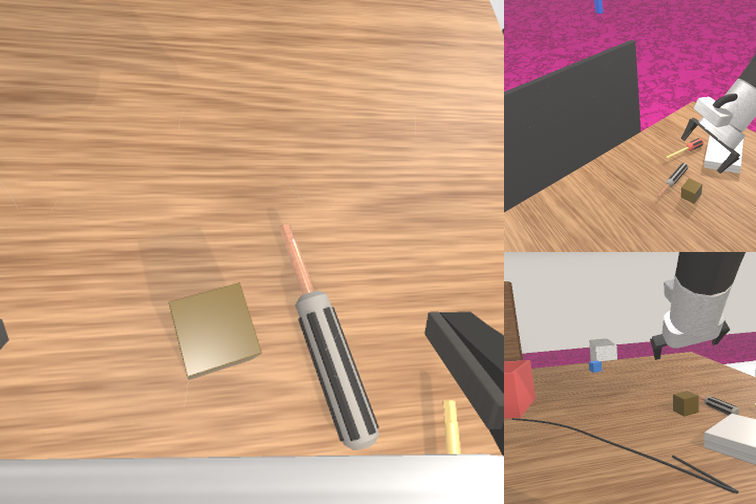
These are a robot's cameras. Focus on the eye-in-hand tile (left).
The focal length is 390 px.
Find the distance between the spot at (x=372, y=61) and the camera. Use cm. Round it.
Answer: That's 28 centimetres.
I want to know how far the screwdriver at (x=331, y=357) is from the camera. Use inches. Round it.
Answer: Its depth is about 7 inches.
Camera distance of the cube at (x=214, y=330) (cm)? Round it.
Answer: I'd say 16 centimetres.
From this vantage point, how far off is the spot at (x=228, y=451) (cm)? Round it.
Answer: 18 centimetres or so.
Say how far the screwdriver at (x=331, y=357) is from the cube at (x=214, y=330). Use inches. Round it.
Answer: Just about 2 inches.
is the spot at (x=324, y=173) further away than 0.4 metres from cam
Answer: no
